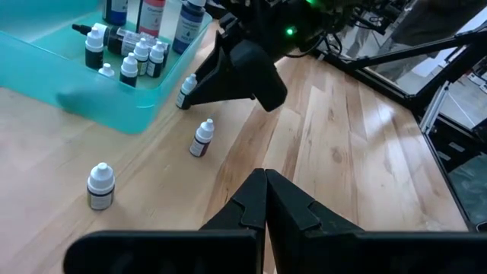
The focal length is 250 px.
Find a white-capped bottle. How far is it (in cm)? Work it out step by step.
Location: (141, 50)
Edge pixels: (141, 38), (141, 74)
Span in the image = 74 - 38 = 36 px
True span ≈ 4.7 cm
Distance = focal length · true span / span in the image = 250 · 4.7 / 36 = 32.6 cm
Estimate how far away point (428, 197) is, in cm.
42.6
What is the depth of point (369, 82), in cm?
71.2
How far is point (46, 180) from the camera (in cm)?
19.9
